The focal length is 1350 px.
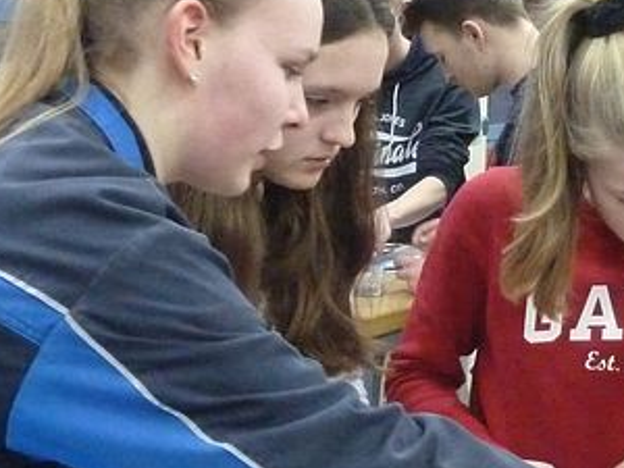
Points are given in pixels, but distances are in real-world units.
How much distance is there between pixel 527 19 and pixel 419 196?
0.52 m

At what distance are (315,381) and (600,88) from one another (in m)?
0.70

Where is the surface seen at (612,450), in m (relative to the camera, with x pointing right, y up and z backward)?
(0.35, -0.25, -1.55)

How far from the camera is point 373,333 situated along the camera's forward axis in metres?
2.67

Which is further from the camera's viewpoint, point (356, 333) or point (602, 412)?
point (356, 333)

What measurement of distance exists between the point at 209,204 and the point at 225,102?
1.92 ft

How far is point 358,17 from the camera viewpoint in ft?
5.50

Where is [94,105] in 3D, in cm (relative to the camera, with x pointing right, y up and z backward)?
(-16, 9, -99)

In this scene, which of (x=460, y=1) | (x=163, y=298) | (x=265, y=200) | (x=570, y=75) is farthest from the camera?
(x=460, y=1)

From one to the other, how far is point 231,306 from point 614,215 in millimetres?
742

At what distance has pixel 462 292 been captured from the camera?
5.35 feet

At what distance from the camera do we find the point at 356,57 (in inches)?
64.9

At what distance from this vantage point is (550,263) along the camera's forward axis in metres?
1.54

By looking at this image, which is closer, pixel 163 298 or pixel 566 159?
pixel 163 298

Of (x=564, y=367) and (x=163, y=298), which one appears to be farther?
(x=564, y=367)

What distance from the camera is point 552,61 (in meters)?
1.55

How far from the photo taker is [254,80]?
1021 mm

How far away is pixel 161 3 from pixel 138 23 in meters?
0.02

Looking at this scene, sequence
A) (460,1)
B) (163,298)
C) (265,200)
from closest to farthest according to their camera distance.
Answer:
(163,298) < (265,200) < (460,1)

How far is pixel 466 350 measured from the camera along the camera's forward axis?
5.43 feet

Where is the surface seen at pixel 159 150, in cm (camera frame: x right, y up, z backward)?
(-12, 6, -102)

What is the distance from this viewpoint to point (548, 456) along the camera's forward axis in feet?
5.18

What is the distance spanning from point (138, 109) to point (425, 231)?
238cm
